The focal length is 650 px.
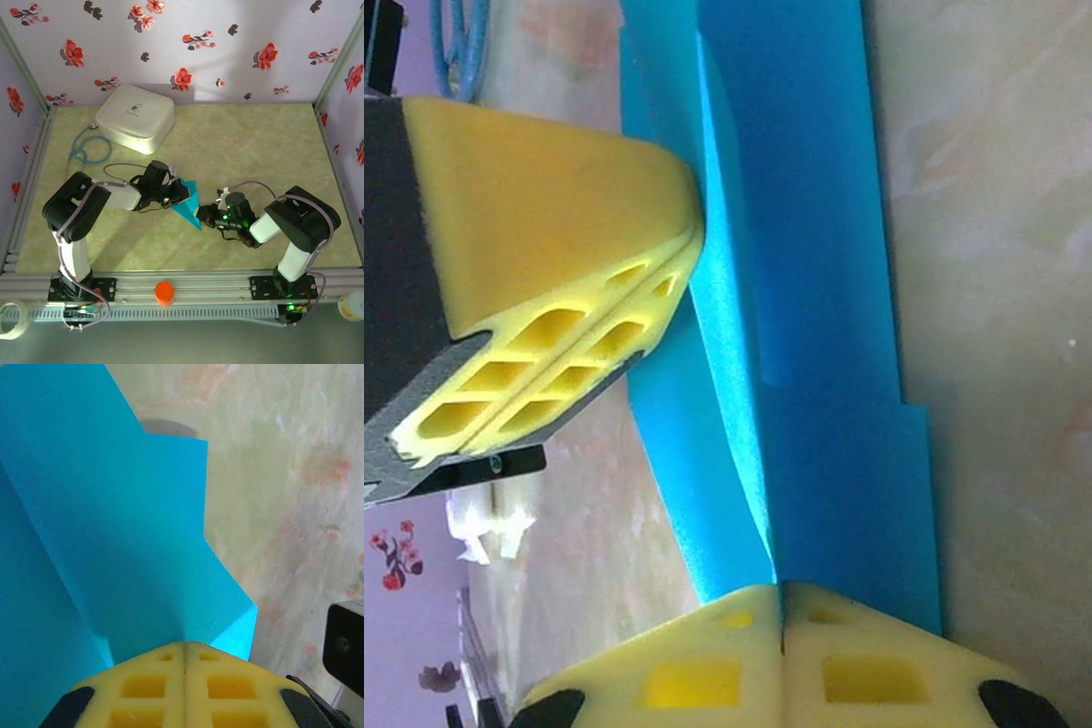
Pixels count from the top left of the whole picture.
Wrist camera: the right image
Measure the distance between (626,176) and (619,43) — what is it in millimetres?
100

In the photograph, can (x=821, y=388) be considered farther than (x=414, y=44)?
No

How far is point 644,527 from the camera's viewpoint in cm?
17.8

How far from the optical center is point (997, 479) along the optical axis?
0.072 meters

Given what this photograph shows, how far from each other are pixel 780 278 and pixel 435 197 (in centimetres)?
4.9

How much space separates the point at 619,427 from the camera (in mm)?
195

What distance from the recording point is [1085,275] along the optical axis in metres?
0.062

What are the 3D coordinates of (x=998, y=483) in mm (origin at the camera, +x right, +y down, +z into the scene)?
(31, 14, 72)

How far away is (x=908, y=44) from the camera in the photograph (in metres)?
0.082

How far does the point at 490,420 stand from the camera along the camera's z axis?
0.379 feet

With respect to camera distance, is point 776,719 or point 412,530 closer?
point 776,719

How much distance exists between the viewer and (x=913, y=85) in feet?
0.270

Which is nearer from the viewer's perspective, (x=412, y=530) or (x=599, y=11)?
(x=599, y=11)

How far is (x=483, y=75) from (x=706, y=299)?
0.385 metres

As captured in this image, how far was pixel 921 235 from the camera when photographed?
0.082m

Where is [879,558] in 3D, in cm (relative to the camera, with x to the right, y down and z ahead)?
(2.1, 2.7, 8.7)

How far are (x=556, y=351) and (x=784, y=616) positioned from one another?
0.180ft

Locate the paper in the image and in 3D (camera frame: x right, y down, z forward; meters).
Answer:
(799, 298), at (0.011, -0.010, 0.094)
